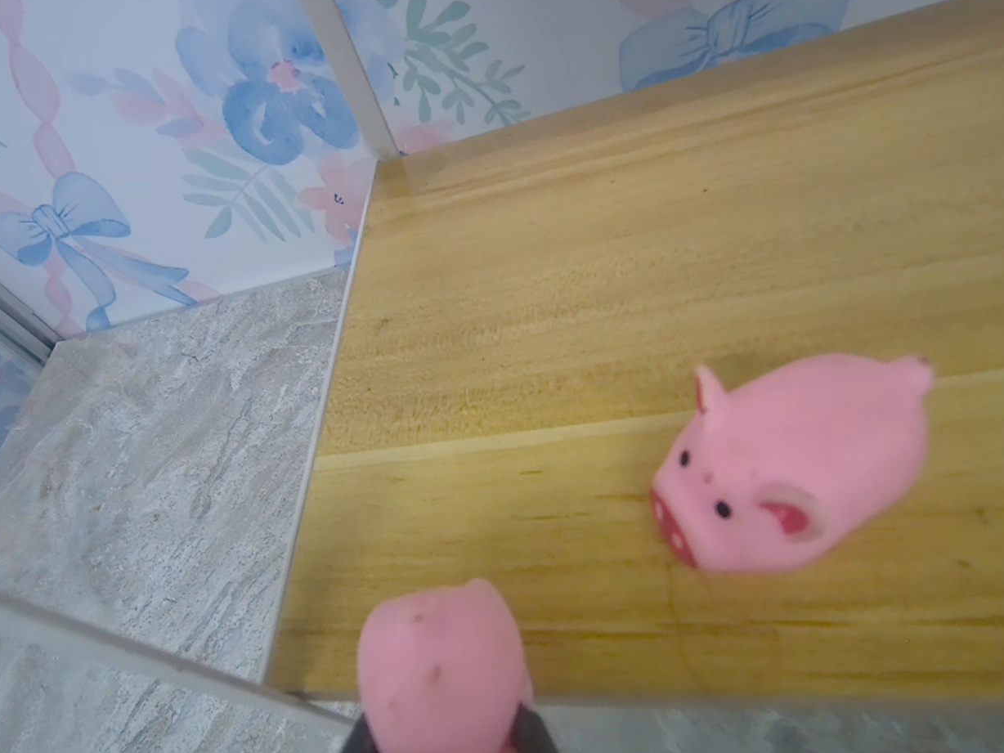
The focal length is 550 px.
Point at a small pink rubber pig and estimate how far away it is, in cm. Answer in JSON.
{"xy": [799, 453], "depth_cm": 9.3}
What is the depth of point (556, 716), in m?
0.254
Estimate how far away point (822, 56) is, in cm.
18.2
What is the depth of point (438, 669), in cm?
8.4
